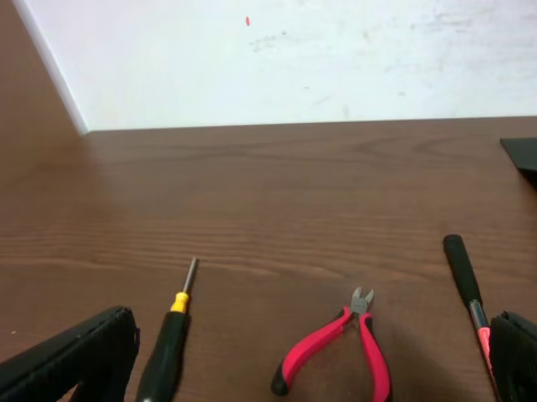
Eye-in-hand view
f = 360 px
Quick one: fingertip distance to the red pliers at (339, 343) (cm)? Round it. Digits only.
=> 20
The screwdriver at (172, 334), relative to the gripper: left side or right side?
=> left
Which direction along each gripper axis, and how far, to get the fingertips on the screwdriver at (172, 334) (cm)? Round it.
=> left by 11, down by 14 and forward by 13
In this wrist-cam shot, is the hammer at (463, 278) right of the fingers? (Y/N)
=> Y
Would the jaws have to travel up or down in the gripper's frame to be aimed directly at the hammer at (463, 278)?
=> down
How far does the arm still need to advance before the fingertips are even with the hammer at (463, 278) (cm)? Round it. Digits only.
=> 17
